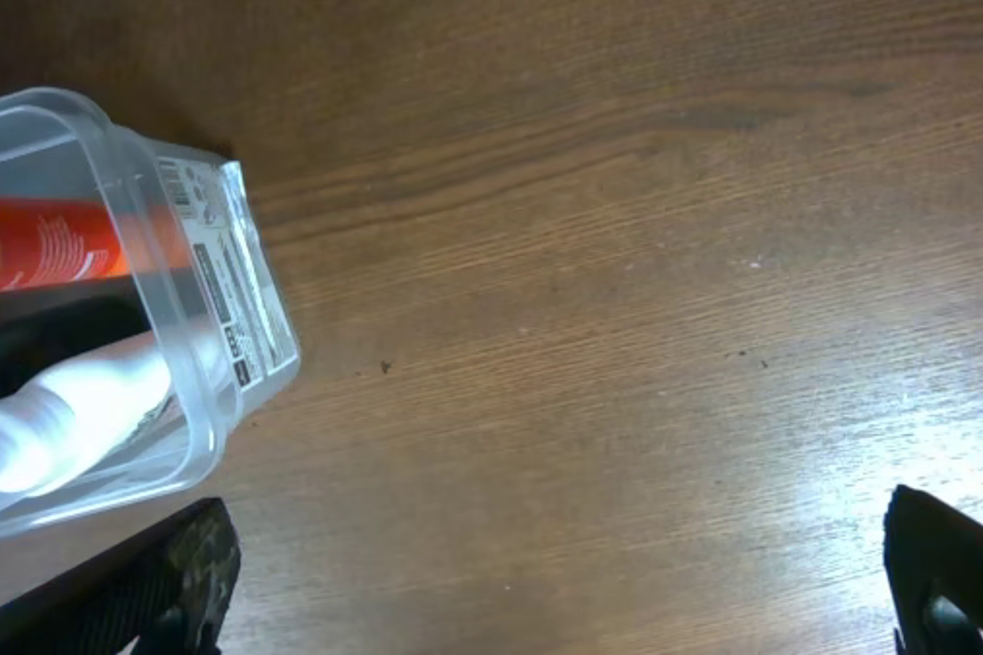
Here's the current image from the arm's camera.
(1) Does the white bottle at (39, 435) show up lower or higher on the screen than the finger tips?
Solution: higher
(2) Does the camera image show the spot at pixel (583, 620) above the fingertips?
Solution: no
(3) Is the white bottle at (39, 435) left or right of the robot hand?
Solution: left
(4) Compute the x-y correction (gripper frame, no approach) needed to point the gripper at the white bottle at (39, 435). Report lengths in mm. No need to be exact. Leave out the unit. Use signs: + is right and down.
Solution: [-152, 45]
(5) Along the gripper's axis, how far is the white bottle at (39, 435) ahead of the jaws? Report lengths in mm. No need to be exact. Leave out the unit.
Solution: 84
